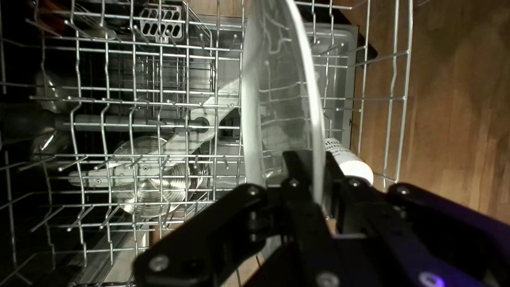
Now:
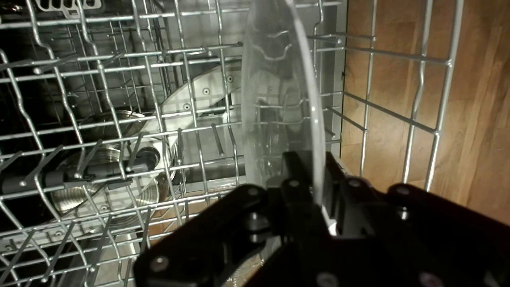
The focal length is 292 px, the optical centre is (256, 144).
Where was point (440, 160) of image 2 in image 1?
hidden
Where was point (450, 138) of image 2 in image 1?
hidden
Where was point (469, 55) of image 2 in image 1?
[464, 129]
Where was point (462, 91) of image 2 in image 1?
[461, 161]
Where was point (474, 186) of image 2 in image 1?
hidden
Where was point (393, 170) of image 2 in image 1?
hidden
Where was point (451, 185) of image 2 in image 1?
hidden
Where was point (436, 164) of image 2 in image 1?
hidden
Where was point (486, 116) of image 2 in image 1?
[488, 189]
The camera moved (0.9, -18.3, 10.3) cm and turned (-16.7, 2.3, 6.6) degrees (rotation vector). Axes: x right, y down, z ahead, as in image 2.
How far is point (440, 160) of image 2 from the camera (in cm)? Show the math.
In image 1: hidden, so can't triangulate
Depth ≈ 124.2 cm
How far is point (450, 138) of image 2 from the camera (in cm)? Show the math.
In image 1: hidden, so can't triangulate
Depth ≈ 120.3 cm
